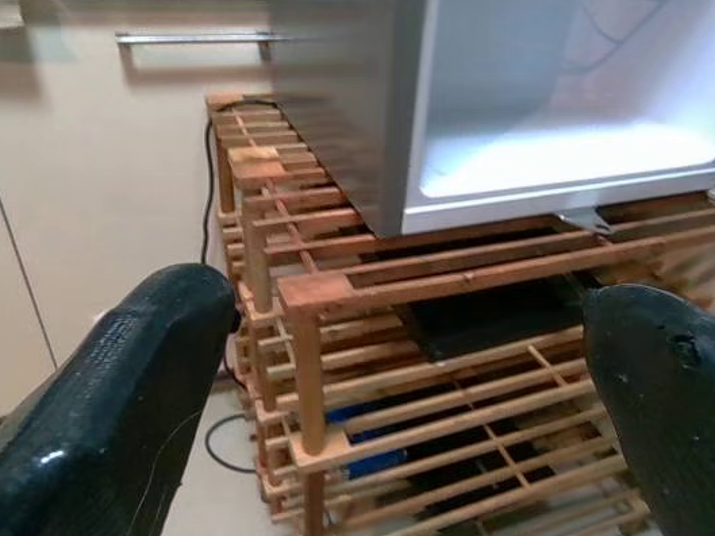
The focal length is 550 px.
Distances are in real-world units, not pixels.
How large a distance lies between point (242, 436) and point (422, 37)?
83.7 cm

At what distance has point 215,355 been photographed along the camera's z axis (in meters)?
0.10

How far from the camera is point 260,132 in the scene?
0.67 metres

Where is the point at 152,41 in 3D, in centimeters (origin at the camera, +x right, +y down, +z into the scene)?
(-26.0, -28.7, 67.9)

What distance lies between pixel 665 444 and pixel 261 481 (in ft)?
2.93

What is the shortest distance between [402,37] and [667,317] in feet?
1.07

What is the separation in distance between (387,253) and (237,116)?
34.4 centimetres

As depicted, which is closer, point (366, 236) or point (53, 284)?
point (366, 236)

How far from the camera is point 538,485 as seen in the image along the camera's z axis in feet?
2.31

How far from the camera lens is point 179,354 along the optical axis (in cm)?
7.7

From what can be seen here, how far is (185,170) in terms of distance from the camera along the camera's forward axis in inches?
31.33

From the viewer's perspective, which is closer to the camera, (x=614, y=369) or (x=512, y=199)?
(x=614, y=369)

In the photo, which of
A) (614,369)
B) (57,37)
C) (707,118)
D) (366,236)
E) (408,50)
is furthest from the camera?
(57,37)

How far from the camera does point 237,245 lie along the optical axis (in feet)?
2.72

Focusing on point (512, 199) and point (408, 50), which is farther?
point (512, 199)

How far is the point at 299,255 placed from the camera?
44.3cm

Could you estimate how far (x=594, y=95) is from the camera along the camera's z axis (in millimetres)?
660

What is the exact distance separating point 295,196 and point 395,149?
141 millimetres

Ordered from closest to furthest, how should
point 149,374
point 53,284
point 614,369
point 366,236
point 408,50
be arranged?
point 149,374 < point 614,369 < point 408,50 < point 366,236 < point 53,284

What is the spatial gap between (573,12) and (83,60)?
589 millimetres

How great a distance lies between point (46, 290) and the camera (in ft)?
2.73

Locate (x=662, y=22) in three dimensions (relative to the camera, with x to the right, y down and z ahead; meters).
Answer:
(0.330, -0.266, 0.574)

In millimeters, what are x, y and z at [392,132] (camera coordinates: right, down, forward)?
(25, -99, 397)
